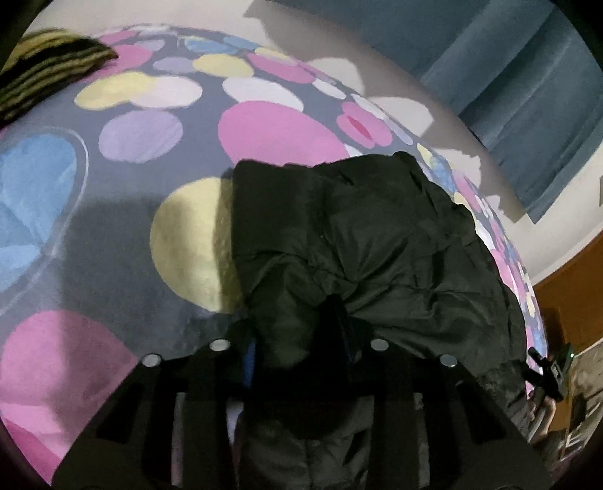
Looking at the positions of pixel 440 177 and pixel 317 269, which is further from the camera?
pixel 440 177

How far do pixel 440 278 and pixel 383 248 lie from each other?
70 mm

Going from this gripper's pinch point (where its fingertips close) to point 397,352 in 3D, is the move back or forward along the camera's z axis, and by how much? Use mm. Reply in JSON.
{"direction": "back", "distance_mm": 59}

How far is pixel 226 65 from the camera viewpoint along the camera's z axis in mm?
277

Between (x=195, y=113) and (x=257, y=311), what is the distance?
198mm

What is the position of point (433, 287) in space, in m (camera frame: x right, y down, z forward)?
(0.115, 0.037, 0.178)

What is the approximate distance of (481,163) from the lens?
70.7 cm

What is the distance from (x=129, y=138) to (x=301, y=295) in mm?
180

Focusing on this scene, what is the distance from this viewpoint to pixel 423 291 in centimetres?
17.1

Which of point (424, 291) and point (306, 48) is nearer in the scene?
point (424, 291)

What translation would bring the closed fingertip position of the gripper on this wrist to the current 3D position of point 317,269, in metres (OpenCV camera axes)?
(0.010, -0.020, 0.011)

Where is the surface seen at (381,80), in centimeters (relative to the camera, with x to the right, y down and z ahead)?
(24.2, -49.5, 54.5)

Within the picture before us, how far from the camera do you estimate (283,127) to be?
0.243 metres

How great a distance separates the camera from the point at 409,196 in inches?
9.56

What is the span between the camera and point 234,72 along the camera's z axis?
0.273 meters

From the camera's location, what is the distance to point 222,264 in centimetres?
12.8

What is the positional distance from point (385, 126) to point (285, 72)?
23.2cm

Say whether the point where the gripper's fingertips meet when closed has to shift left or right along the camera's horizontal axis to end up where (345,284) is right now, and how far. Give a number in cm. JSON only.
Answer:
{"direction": "right", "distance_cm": 2.9}

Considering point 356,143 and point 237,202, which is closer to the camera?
point 237,202

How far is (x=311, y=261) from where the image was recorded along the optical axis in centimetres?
13.9

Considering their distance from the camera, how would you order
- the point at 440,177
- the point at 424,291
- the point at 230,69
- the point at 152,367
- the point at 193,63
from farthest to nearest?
the point at 440,177, the point at 230,69, the point at 193,63, the point at 424,291, the point at 152,367

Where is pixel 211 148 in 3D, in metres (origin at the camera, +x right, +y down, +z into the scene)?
(-0.074, -0.081, 0.173)

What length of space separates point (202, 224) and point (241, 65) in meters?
0.337

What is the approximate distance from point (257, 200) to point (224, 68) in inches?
11.28

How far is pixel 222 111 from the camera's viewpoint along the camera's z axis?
0.208 m

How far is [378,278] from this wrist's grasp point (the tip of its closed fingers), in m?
0.062

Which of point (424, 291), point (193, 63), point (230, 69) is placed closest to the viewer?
point (424, 291)
